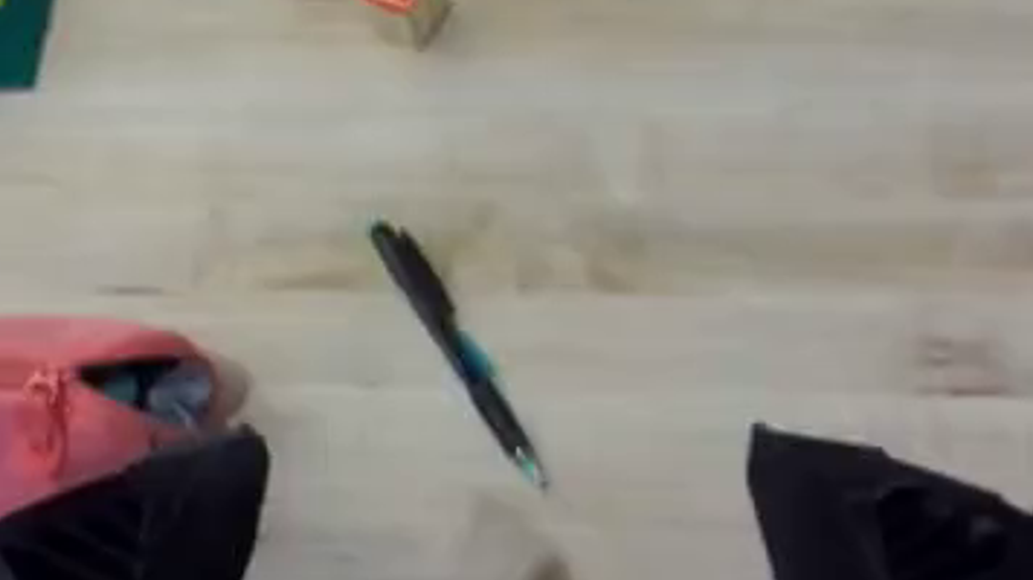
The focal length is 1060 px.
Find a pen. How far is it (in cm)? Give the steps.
Location: (413, 274)
Edges: (379, 221), (547, 485)
Size in pixels = sqrt((547 - 379)^2 + (485 - 221)^2) = 313 px
Physical size ≈ 14.3 cm
Depth = focal length * physical size / size in pixels = 1060 * 14.3 / 313 = 48.4 cm
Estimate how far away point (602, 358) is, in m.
0.460
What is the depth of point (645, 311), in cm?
46.5
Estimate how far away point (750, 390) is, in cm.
44.8
